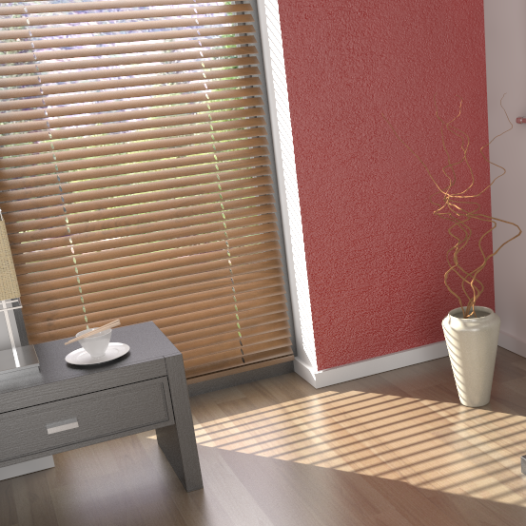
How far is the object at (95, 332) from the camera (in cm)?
237.2
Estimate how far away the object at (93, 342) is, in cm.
239.9
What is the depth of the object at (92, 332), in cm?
239.4
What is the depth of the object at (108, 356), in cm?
240.9
